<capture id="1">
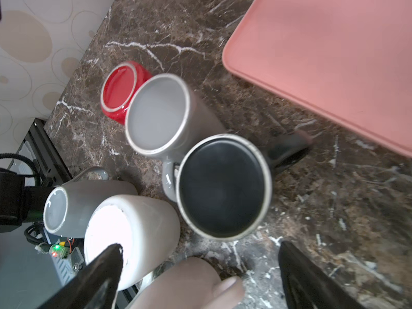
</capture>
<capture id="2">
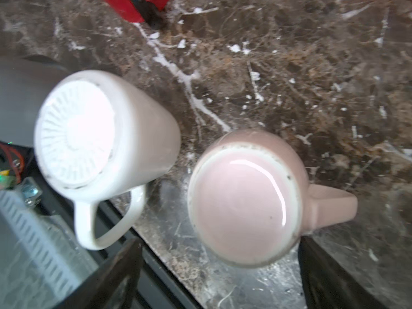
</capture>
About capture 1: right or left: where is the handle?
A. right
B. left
A. right
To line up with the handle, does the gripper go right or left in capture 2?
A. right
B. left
B. left
